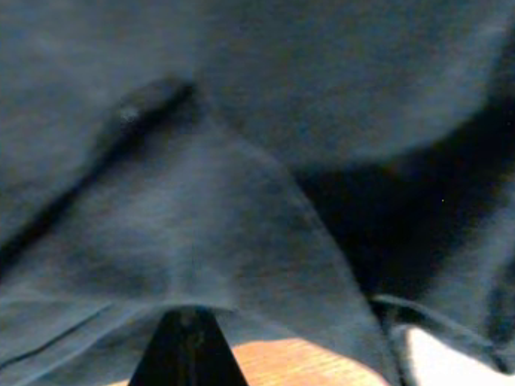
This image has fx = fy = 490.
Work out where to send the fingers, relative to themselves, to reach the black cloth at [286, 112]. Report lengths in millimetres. 18 mm to the right, 42 mm up and 11 mm forward.
